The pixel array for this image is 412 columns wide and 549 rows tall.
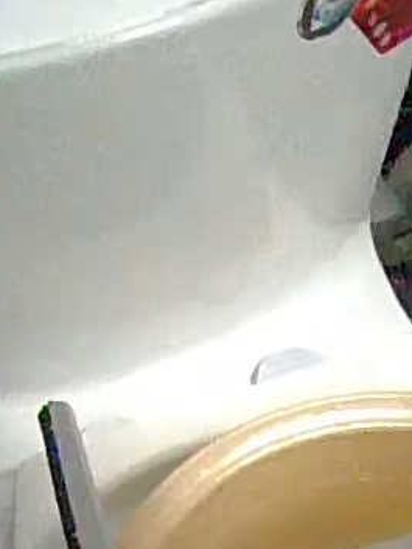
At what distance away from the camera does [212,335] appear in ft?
2.186

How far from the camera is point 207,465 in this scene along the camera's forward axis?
0.483m

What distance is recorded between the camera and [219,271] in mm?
635

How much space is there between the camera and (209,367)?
680 millimetres

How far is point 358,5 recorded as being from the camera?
0.500 metres

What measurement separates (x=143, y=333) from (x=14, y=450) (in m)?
0.127

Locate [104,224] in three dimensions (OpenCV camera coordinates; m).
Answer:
(-0.064, -0.030, 0.563)

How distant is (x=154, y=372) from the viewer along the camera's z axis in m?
0.664

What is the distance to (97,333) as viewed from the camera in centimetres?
62.6

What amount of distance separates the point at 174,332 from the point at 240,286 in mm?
57

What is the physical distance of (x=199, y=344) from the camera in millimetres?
668

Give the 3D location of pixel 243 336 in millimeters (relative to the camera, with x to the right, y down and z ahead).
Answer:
(28, 48, 674)

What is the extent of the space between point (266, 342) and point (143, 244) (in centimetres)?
14.6

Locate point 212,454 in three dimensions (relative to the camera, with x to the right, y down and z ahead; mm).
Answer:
(4, 100, 484)

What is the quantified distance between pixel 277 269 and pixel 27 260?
0.186 meters

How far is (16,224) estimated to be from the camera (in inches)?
21.12
